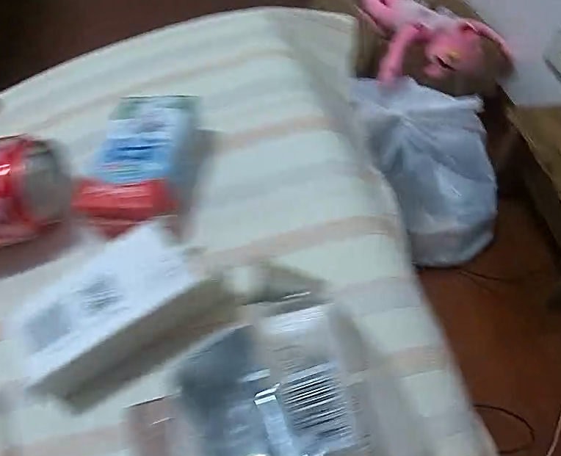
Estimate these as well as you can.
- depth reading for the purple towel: Not in the image
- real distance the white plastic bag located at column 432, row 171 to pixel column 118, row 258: 60.2 centimetres
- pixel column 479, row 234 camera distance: 70.1 centimetres
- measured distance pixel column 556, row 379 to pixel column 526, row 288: 16.2 centimetres
